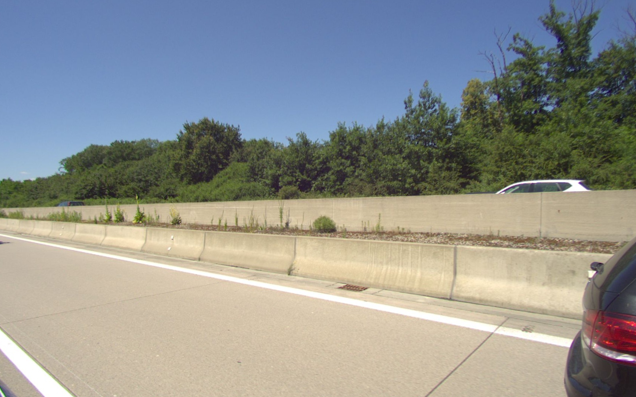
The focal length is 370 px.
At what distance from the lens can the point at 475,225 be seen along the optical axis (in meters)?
8.20

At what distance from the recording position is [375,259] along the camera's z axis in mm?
6990

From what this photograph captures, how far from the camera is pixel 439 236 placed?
8.45 m

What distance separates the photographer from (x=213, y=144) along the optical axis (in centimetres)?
6441

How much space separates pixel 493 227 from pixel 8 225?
1230 inches

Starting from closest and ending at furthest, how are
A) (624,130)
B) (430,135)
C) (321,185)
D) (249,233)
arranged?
(249,233), (624,130), (430,135), (321,185)

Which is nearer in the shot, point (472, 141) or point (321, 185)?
point (472, 141)

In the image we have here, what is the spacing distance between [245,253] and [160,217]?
8802mm

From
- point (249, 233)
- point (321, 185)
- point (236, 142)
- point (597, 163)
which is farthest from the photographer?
point (236, 142)

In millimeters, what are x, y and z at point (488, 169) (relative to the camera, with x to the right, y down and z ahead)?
(14764, -2417, 33499)

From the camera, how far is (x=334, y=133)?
44.1 metres

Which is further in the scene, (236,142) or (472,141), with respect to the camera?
(236,142)

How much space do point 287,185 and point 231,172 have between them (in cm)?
1358

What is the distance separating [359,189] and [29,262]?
30.4 metres

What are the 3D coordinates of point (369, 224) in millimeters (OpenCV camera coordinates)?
(1326, 666, 9779)

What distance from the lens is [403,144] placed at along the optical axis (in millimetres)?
33942

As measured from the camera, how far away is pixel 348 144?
41.1m

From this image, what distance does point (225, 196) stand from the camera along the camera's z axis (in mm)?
47455

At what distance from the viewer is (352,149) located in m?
41.5

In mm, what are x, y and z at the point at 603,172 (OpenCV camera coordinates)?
(18049, -1629, 24865)

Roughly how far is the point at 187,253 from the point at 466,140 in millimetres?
27971

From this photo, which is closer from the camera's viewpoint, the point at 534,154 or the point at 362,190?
the point at 534,154

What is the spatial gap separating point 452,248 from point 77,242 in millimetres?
16546
